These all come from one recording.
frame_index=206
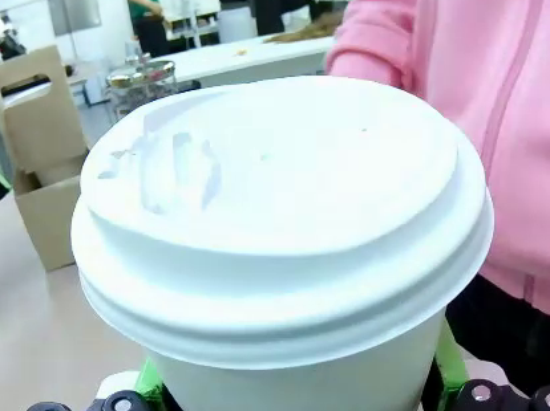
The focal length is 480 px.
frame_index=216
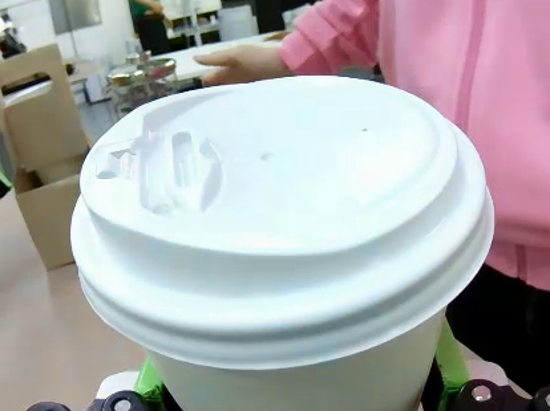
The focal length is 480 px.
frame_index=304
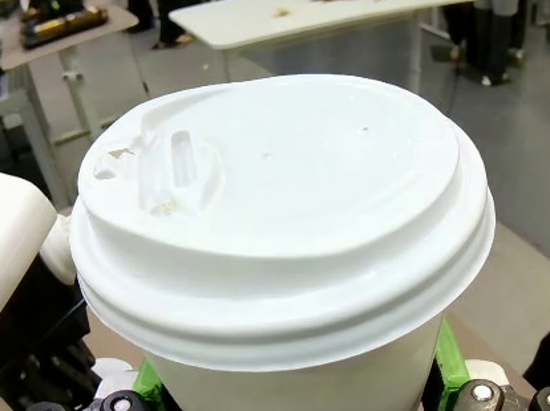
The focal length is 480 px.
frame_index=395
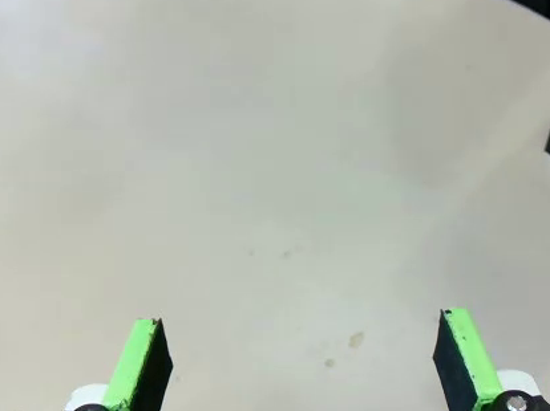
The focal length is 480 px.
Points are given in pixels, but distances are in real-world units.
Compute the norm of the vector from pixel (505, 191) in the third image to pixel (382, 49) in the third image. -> The real-world distance between pixel (505, 191) in the third image and pixel (382, 49) in the third image is approximately 1.891 m.
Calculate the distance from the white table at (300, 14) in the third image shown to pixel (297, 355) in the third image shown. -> From the white table at (300, 14) in the third image shown to pixel (297, 355) in the third image shown it is 1.751 m.
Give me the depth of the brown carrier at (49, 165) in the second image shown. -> The brown carrier at (49, 165) in the second image shown is at a depth of 0.544 m.
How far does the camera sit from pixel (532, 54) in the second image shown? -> Pixel (532, 54) in the second image shown lies at roughly 0.244 m from the camera.
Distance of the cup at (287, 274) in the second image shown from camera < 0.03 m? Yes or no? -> no
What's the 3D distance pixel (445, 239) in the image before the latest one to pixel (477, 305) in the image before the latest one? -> The estimated distance from pixel (477, 305) in the image before the latest one to pixel (445, 239) in the image before the latest one is 1.763 m.
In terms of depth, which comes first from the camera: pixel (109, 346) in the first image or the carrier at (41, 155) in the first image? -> Looking at pixel (109, 346) in the first image and the carrier at (41, 155) in the first image, the camera sits closer to pixel (109, 346) in the first image.
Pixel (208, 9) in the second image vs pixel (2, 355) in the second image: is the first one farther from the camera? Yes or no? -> yes
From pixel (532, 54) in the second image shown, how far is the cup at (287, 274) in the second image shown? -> In the real scene, pixel (532, 54) in the second image shown and the cup at (287, 274) in the second image shown are separated by 0.249 m, point to point.
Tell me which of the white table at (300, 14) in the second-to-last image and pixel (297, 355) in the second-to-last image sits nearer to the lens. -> Of the white table at (300, 14) in the second-to-last image and pixel (297, 355) in the second-to-last image, the shallower in depth is pixel (297, 355) in the second-to-last image.
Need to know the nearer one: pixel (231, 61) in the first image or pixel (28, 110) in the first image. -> Of pixel (231, 61) in the first image and pixel (28, 110) in the first image, the camera is closer to pixel (28, 110) in the first image.
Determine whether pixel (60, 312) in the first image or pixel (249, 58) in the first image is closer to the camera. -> Between pixel (60, 312) in the first image and pixel (249, 58) in the first image, the one more in the foreground is pixel (60, 312) in the first image.
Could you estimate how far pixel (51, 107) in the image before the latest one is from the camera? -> From the lens, pixel (51, 107) in the image before the latest one is about 3.318 m away.
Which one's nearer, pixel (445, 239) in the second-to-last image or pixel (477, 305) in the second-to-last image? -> Out of pixel (445, 239) in the second-to-last image and pixel (477, 305) in the second-to-last image, closest to the camera is pixel (445, 239) in the second-to-last image.
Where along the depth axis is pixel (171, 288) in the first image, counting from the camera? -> The depth of pixel (171, 288) in the first image is 0.073 m.
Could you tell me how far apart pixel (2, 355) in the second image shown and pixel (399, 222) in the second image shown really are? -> Pixel (2, 355) in the second image shown and pixel (399, 222) in the second image shown sit about 0.412 m from each other.
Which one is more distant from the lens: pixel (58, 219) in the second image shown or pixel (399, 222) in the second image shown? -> Seen from the camera, of pixel (58, 219) in the second image shown and pixel (399, 222) in the second image shown the further one is pixel (58, 219) in the second image shown.
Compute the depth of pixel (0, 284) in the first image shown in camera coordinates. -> Along the camera's viewing axis, pixel (0, 284) in the first image shown is 0.476 m out.
